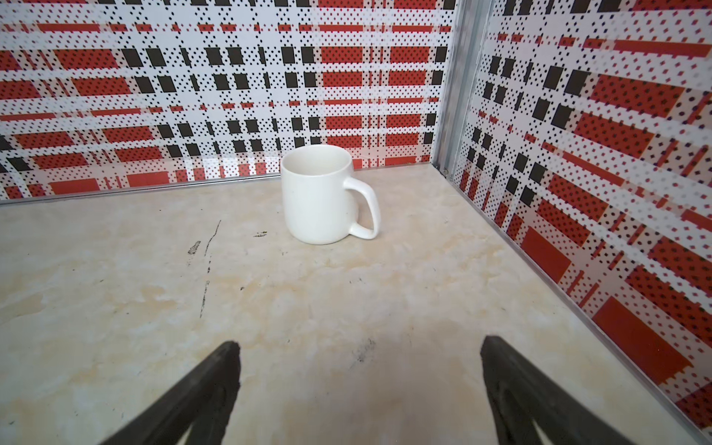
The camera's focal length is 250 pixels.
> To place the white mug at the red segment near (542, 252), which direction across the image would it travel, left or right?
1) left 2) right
2)
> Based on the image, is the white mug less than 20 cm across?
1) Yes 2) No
1)
